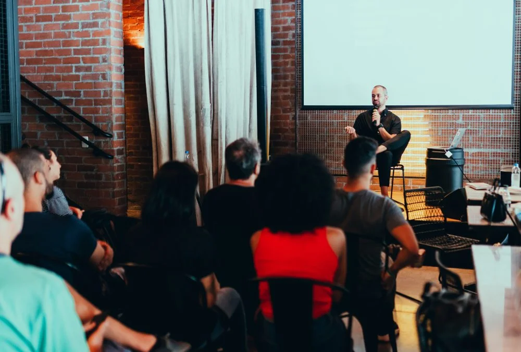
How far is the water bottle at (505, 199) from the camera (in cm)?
344.5
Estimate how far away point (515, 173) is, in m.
4.16
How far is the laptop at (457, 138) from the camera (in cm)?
566.4
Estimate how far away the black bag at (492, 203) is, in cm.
305.1
